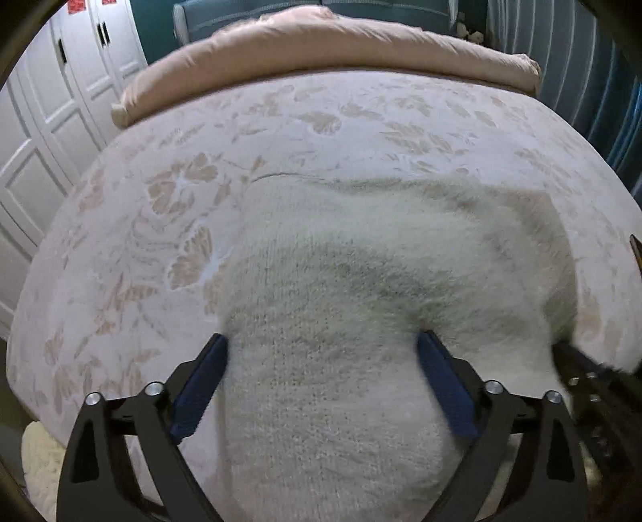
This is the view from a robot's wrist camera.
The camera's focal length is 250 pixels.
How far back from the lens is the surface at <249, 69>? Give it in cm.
The z-distance from the camera to the surface at <249, 69> is 56 centimetres.
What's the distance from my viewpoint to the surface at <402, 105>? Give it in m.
Seen from the camera, the surface at <402, 105> lies at a depth of 0.38 metres.
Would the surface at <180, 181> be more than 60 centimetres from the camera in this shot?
nope
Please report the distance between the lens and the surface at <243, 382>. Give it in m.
From the viewpoint of this photo, the surface at <243, 382> is 0.09 metres away.
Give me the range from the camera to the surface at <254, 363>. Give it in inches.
The surface at <254, 363> appears at a camera distance of 4 inches.
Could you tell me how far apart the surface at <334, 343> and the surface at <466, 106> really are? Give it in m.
Straight-line distance, the surface at <334, 343> to the surface at <466, 106>: 0.58 metres.
